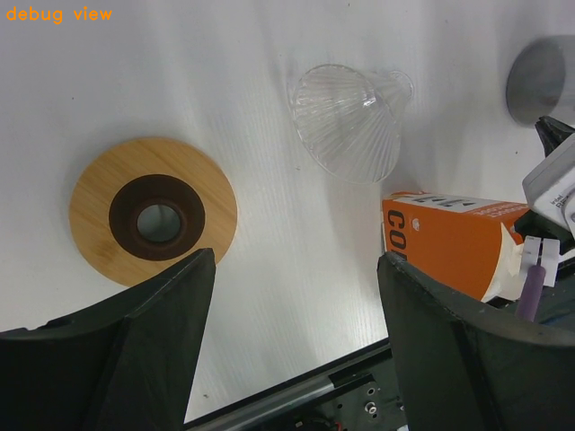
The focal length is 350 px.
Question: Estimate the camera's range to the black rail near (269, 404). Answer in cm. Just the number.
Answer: 36.7

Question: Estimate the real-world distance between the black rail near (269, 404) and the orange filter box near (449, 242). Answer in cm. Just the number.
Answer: 25.2

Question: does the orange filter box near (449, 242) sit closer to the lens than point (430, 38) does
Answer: Yes

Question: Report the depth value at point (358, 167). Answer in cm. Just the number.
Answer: 32.4

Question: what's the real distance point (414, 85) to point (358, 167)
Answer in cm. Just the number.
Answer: 9.0

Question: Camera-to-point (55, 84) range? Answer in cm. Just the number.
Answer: 23.0

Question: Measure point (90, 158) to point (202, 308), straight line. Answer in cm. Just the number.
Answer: 17.8

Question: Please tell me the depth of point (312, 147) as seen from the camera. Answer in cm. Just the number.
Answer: 30.3

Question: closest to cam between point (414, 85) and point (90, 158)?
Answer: point (90, 158)

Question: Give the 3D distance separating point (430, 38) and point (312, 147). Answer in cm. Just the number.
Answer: 14.6

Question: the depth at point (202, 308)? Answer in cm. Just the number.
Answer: 13.2

